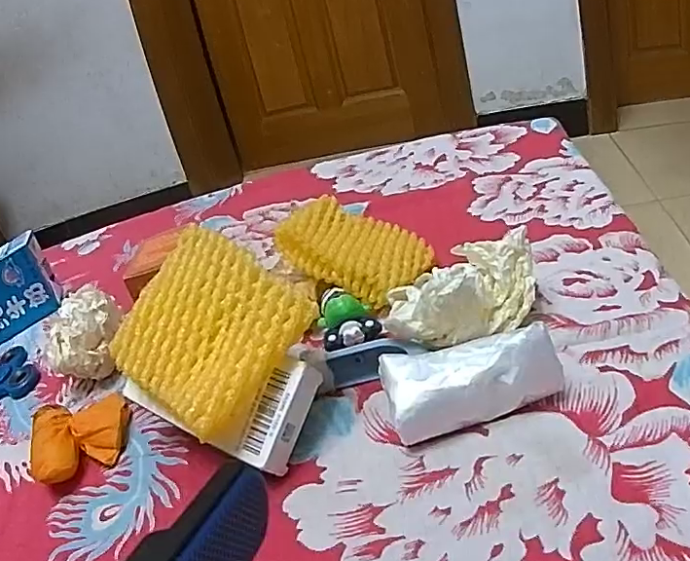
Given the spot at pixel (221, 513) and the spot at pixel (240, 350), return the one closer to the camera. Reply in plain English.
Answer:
The spot at pixel (221, 513) is in front.
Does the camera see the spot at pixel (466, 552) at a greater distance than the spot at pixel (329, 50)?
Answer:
No.
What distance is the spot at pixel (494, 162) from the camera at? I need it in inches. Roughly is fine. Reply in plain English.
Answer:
About 18 inches.
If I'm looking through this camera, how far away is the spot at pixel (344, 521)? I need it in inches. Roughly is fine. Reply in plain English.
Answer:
Maybe 9 inches.
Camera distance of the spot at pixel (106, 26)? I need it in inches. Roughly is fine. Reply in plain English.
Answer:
I'd estimate 68 inches.
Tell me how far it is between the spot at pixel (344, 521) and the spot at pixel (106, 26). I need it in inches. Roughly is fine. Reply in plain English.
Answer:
76 inches
